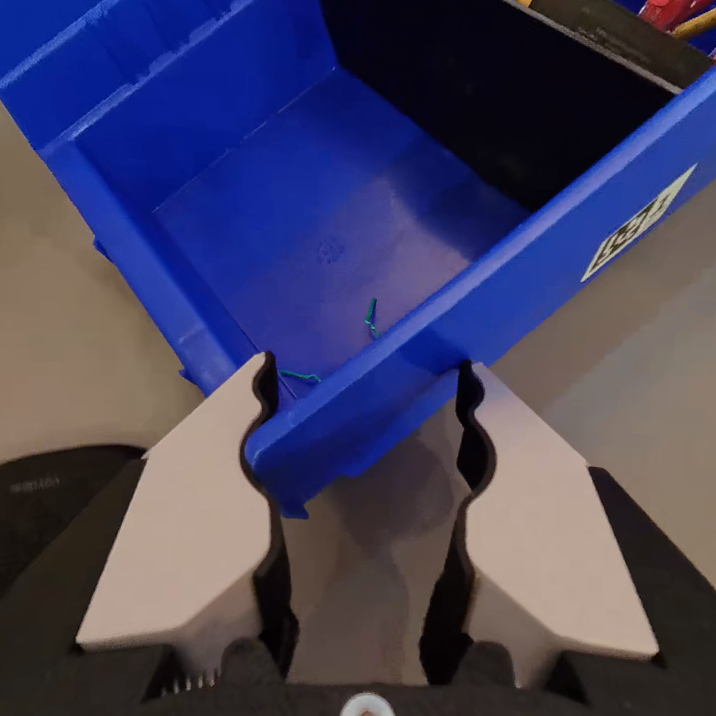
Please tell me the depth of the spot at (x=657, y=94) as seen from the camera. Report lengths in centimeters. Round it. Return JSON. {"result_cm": 13}
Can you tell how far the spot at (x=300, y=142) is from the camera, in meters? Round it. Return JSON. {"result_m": 0.25}
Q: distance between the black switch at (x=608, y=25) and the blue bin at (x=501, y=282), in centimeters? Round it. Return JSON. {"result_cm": 11}
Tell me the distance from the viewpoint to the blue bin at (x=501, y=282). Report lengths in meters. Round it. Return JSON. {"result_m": 0.11}
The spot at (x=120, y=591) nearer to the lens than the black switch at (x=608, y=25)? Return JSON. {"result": true}
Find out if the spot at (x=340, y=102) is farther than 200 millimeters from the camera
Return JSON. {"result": true}
